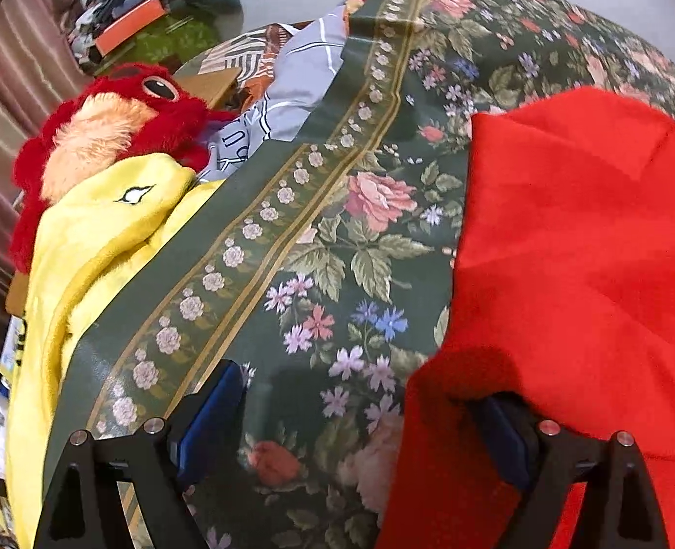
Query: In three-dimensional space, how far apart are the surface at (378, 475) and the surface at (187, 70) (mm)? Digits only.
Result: 878
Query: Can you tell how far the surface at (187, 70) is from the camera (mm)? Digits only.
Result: 576
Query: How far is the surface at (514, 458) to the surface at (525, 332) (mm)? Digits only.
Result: 47
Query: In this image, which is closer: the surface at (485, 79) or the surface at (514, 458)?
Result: surface at (514, 458)
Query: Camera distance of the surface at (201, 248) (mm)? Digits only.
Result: 139
